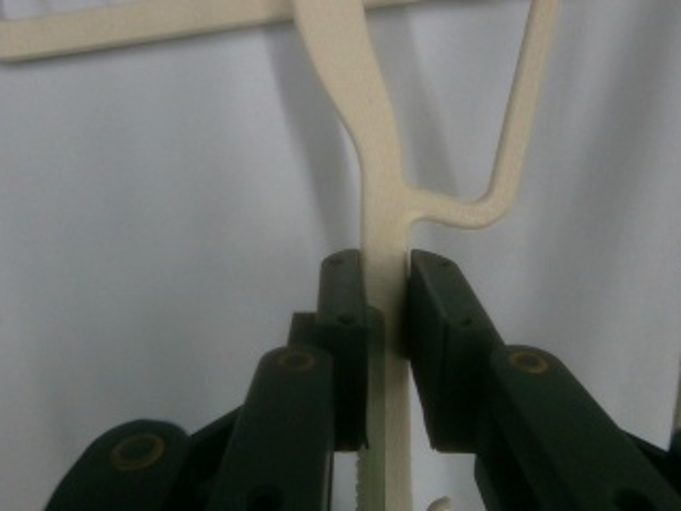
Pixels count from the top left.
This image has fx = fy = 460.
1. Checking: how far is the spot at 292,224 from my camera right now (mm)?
About 150 mm.
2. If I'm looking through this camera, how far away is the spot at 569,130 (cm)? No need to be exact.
About 15 cm.
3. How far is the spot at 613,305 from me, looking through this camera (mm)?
About 154 mm.
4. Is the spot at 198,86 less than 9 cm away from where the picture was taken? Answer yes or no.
No.
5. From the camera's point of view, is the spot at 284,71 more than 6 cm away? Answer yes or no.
Yes.
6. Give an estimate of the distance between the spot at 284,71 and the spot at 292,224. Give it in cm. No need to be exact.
About 5 cm.
